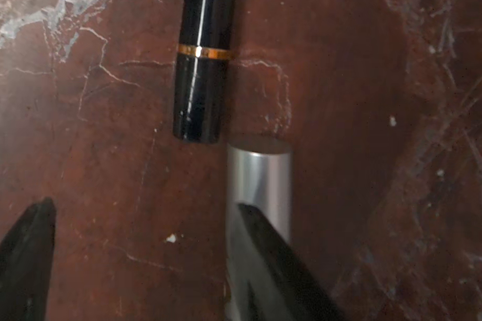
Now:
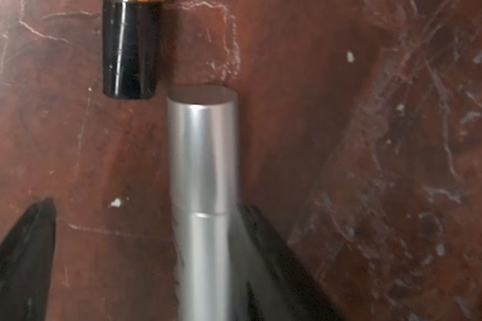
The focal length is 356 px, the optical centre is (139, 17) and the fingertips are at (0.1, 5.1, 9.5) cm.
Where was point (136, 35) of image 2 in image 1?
[205, 87]
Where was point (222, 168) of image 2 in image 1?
[276, 214]
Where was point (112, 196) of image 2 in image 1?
[168, 232]
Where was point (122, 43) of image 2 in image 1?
[193, 93]
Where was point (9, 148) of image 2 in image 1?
[80, 177]
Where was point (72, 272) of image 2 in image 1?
[126, 303]
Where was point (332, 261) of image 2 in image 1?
[373, 318]
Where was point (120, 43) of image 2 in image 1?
[191, 92]
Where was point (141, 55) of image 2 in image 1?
[208, 105]
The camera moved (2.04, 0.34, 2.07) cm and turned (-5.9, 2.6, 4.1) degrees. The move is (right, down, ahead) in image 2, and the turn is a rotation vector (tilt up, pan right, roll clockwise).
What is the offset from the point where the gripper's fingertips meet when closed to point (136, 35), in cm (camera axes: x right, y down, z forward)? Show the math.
Same point in image 1: (205, 87)
Lens distortion: small
Corrected for the turn = (205, 87) rotated by (5.9, -2.6, -4.1) degrees = (191, 45)
Disparity in x = 191 - 136 = 55 px
Pixels from centre = 191 - 139 = 52 px
Depth = (focal length * move right - pixels from centre * move ahead) / disparity = (356 * 2.04 - 52 * 2.07) / 55 = (726.24 - 107.64) / 55 = 618.6 / 55 = 11.2 cm
Right of the camera = (x - centre x) * depth / focal length = (136 - 139) * 11.2 / 356 = -0.1 cm
Down from the camera = (y - centre y) * depth / focal length = (35 - 17) * 11.2 / 356 = 0.6 cm
From the fingertips = (right, down, depth) - fingertips = (-0.1, 0.6, 11.2) - (0.1, 5.1, 9.5) = (-0.2, -4.5, 1.7) cm
If I closed now, would that point be between the fingertips? no
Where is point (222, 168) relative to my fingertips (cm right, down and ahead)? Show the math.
Same point in image 1: (276, 214)
Lens distortion: small
Corrected for the turn = (276, 214) rotated by (5.9, -2.6, -4.1) degrees = (263, 157)
Disparity in x = 263 - 222 = 41 px
Pixels from centre = 263 - 139 = 124 px
Depth = (focal length * move right - pixels from centre * move ahead) / disparity = (356 * 2.04 - 124 * 2.07) / 41 = (726.24 - 256.68) / 41 = 469.56 / 41 = 11.5 cm
Right of the camera ~ 2.7 cm
Down from the camera ~ 4.5 cm
From the fingertips = (right, down, depth) - fingertips = (2.7, 4.5, 11.5) - (0.1, 5.1, 9.5) = (2.6, -0.6, 2.0) cm
If I closed now, would that point be between the fingertips? no
